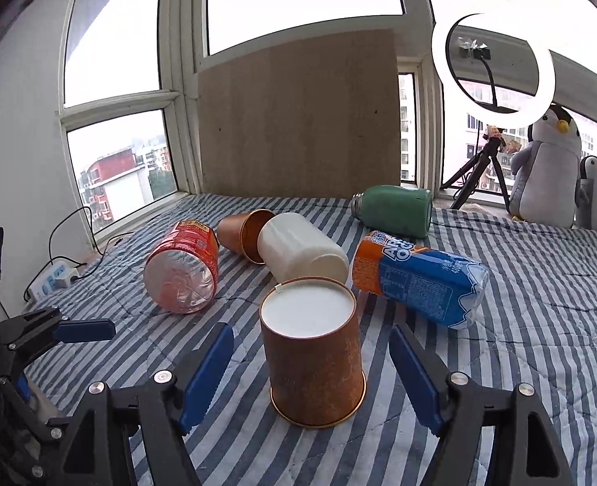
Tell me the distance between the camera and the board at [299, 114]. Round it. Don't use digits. Fifty-three centimetres
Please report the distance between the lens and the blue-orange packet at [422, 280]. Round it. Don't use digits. Nineteen centimetres
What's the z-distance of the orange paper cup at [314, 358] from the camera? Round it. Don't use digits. Twelve centimetres
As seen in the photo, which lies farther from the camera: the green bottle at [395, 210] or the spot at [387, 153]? The spot at [387, 153]
